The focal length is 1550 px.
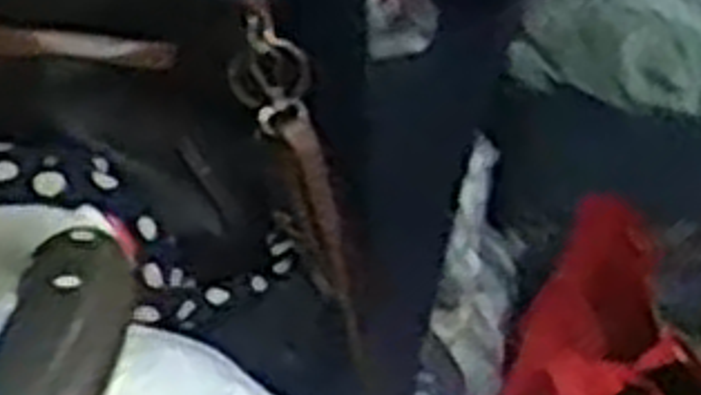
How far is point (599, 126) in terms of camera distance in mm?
1750

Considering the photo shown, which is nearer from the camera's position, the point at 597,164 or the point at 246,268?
the point at 246,268

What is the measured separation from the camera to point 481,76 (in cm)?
171.4

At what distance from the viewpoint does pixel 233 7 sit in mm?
734

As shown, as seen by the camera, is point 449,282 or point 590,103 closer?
point 449,282

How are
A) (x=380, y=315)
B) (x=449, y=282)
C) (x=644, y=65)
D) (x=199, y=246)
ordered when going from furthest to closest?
(x=644, y=65)
(x=449, y=282)
(x=380, y=315)
(x=199, y=246)

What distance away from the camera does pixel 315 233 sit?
810 millimetres

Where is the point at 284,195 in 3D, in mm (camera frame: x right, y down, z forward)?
(-33, -1, 791)

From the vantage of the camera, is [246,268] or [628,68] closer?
[246,268]

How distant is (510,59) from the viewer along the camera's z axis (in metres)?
1.737

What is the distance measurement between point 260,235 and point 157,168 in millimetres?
68

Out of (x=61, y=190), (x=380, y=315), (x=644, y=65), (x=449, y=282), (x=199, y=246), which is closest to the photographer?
(x=61, y=190)

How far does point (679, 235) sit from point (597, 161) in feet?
0.660

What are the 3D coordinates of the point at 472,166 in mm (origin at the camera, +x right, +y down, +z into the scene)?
(131, -34, 1665)

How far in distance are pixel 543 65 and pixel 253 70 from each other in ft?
3.355

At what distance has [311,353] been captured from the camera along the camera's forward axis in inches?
31.68

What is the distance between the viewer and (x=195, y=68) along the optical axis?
746 millimetres

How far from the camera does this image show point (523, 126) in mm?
1750

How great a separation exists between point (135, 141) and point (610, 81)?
1.047m

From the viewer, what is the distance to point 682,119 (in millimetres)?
1721

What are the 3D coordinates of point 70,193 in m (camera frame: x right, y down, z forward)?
(-0.126, -0.002, 0.709)

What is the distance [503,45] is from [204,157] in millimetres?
1014

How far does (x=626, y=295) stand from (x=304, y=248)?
0.861 m
